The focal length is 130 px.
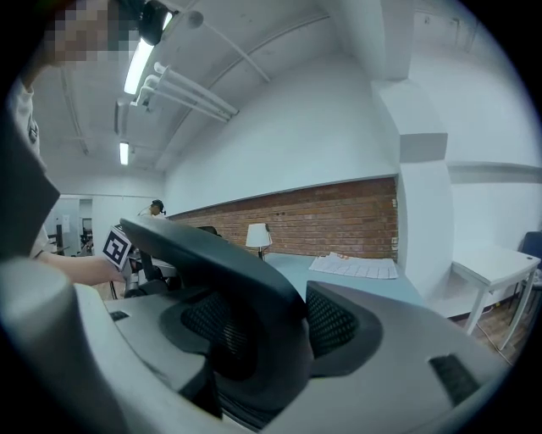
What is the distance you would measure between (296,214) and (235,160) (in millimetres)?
1020

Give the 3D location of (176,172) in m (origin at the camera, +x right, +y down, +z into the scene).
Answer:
(-2.384, -1.080, 2.671)

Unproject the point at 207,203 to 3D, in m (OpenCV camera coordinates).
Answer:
(-0.987, -0.182, 1.843)

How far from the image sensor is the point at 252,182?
135.3 cm

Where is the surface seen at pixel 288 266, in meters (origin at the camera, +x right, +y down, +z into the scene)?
(0.130, 0.405, 0.972)

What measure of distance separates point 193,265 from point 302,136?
1.262 meters

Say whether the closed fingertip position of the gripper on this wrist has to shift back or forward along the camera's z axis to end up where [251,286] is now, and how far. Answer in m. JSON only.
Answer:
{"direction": "back", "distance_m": 0.036}

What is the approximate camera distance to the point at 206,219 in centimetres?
210.2

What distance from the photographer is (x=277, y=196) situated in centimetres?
132.8

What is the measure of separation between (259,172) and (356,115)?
1.039 meters

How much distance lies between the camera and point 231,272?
0.223 ft

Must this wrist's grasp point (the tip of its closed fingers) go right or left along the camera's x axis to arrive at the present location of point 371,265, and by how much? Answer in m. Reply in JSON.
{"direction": "right", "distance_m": 0.702}

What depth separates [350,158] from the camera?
0.844 meters

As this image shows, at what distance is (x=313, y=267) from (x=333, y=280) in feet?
0.721

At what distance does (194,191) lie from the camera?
210.4cm

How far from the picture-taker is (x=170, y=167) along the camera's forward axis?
2.990 metres

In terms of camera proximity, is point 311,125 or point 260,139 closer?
point 311,125

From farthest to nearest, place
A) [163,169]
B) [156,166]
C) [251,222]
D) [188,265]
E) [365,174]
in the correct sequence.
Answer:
[163,169]
[156,166]
[251,222]
[365,174]
[188,265]

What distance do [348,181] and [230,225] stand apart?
1507mm

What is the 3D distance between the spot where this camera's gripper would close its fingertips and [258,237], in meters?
0.830

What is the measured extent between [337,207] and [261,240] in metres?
0.695

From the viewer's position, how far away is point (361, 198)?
91.4cm

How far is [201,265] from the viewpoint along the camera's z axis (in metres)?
0.065

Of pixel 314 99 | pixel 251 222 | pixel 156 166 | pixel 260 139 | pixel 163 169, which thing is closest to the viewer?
pixel 314 99

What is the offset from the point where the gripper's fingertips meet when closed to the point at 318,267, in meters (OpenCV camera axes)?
(0.346, 0.322, 0.752)

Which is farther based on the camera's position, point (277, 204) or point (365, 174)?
point (277, 204)
